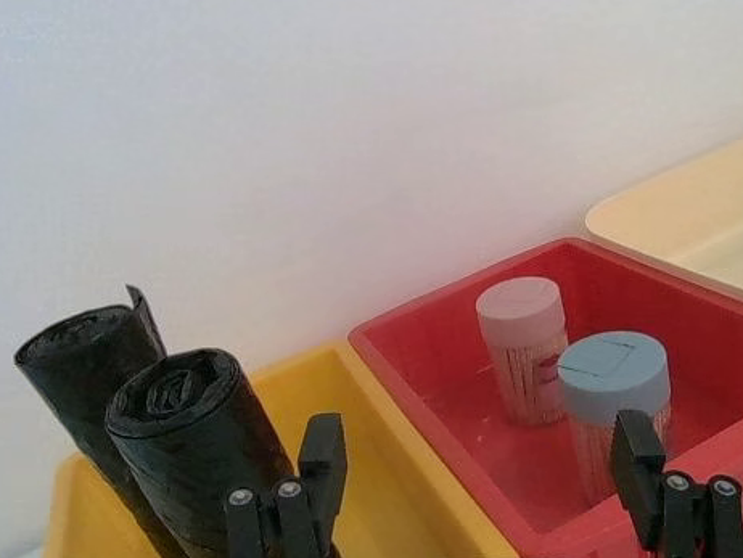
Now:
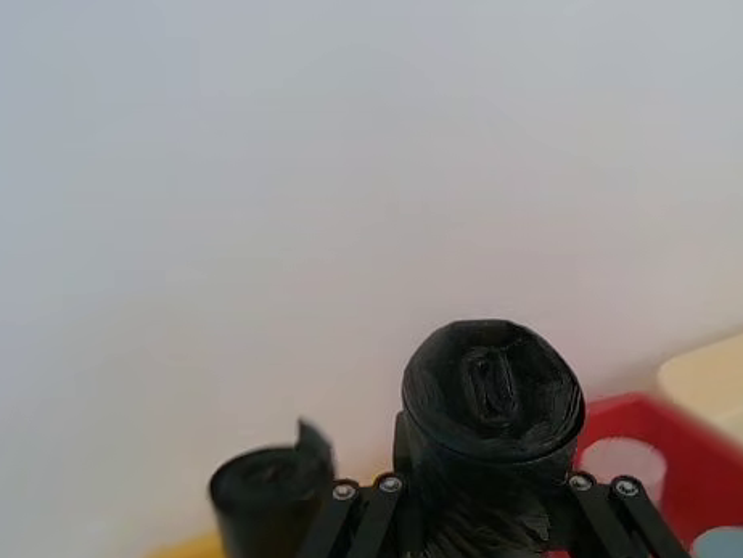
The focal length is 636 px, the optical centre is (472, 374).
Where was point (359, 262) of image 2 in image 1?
[194, 189]
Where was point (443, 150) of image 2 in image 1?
[246, 62]
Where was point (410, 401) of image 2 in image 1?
moved
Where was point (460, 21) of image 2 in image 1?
out of view
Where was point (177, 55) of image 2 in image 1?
out of view
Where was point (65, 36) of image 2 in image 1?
out of view
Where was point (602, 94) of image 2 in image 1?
out of view
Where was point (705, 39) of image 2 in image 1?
out of view
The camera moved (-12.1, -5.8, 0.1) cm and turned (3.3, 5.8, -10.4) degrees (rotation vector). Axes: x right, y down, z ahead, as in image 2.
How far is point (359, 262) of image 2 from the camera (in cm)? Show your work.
Match in image 1: (194, 189)
Lens distortion: small
Without the rotation = (194, 189) rotated by (-3.3, -5.8, 10.4) degrees = (156, 166)
Disparity in x = 156 − 359 = -203 px
Pixels from centre = 156 − 472 = -316 px
Depth = (focal length × move right − pixels from centre × move ahead) ÷ disparity = (636 × (-12.1) − (-316) × 0.1) ÷ (-203) = (-7695.6 − (-31.6)) ÷ (-203) = -7664 ÷ (-203) = 37.8 cm
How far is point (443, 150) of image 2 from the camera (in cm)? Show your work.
Match in image 1: (246, 62)
Lens distortion: small
Without the rotation = (246, 62) rotated by (-3.3, -5.8, 10.4) degrees = (237, 54)
Disparity in x = 237 − 443 = -206 px
Pixels from centre = 237 − 472 = -235 px
Depth = (focal length × move right − pixels from centre × move ahead) ÷ disparity = (636 × (-12.1) − (-235) × 0.1) ÷ (-206) = (-7695.6 − (-23.5)) ÷ (-206) = -7672.1 ÷ (-206) = 37.2 cm
